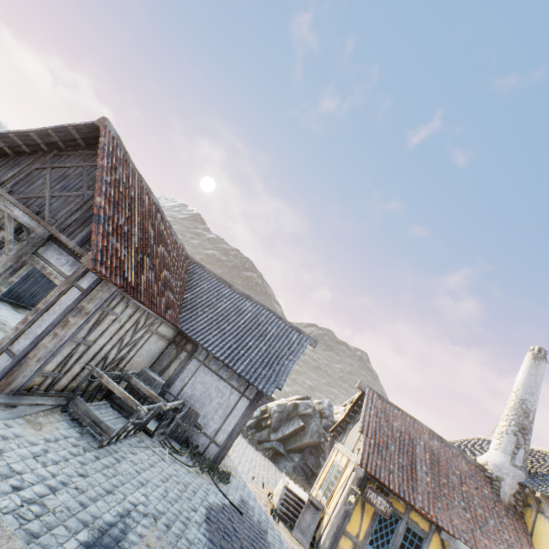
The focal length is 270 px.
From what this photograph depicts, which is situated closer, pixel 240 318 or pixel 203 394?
pixel 203 394

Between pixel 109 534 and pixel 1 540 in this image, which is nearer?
pixel 1 540

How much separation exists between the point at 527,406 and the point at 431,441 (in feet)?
15.6

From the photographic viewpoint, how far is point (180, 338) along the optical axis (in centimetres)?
1110

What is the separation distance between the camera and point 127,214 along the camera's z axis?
291 inches

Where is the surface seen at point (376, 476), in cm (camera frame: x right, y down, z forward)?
(343, 682, 927)

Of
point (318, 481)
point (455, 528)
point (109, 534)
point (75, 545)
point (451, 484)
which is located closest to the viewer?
point (75, 545)

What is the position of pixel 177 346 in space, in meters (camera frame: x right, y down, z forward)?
(-3.89, 2.89, 10.96)

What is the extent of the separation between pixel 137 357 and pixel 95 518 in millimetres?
5314

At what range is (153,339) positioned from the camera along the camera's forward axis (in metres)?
9.56

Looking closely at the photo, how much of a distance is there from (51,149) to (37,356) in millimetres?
5559

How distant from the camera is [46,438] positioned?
17.2 feet

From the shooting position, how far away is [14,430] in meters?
4.89

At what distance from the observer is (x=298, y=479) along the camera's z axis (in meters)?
15.8

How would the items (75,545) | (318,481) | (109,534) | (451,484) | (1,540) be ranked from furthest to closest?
(318,481) > (451,484) > (109,534) > (75,545) > (1,540)

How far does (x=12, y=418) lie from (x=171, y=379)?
5.58 metres

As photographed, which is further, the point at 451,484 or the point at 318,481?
the point at 318,481

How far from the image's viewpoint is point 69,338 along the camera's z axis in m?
6.08

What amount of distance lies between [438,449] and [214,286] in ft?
39.1

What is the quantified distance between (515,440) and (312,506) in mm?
9001

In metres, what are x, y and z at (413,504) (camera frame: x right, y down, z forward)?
(4.53, 7.49, 8.93)

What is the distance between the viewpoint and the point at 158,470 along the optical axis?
6.93 m

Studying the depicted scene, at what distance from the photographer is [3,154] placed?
24.3 ft
